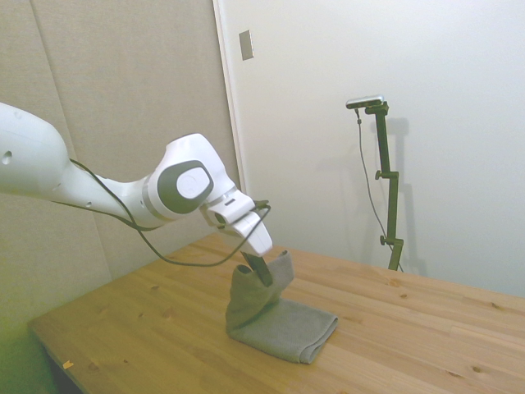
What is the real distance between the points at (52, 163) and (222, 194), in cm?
28.5
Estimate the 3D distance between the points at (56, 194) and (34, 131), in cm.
10.4
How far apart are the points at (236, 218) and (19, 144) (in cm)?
33.4
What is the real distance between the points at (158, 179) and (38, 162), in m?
0.171
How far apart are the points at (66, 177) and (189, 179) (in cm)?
17.8
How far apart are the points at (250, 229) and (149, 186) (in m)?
0.188
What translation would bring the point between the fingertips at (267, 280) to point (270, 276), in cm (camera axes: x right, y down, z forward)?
0.5, -1.0, -0.6
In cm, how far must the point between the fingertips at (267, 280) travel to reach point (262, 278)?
2.2
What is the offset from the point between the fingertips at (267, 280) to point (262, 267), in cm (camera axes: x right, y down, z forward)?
-1.2, -3.3, -2.0
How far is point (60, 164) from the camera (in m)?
0.424
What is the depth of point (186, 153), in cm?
58.4
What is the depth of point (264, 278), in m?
0.688
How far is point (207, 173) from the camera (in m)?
0.581
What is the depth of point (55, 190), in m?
0.446
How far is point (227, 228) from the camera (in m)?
0.668
